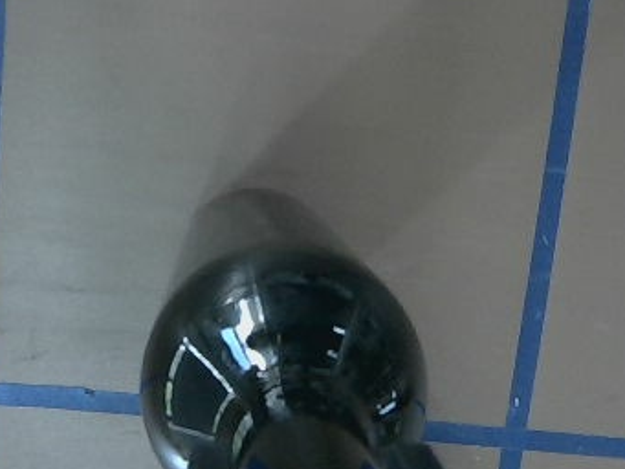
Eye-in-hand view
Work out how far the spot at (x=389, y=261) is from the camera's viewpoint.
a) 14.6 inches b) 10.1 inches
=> a)
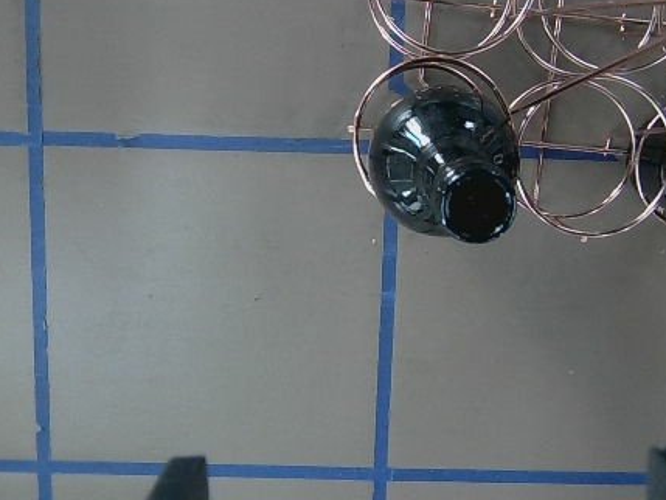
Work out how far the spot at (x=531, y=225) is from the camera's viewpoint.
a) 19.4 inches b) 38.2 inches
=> a)
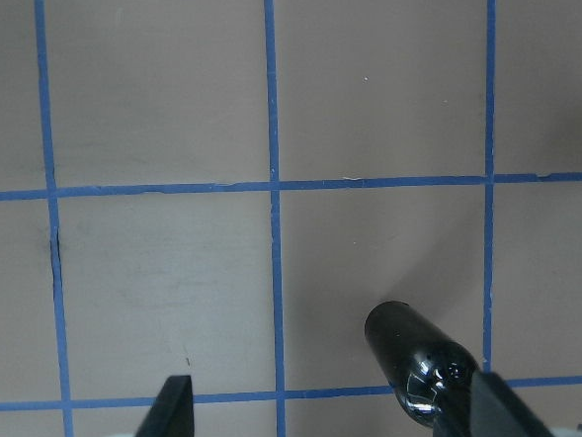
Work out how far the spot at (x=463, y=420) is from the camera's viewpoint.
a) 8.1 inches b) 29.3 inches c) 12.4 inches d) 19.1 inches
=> c)
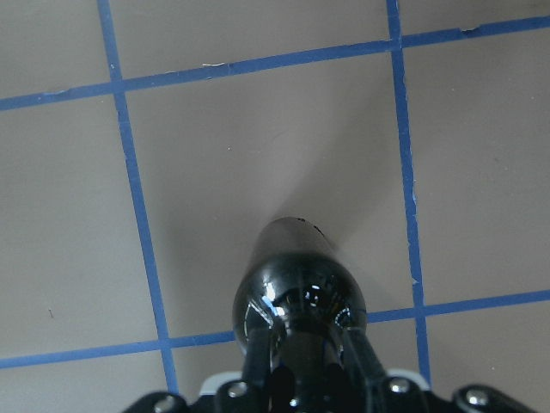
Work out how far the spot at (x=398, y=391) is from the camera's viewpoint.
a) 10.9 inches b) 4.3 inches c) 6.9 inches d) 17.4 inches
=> b)
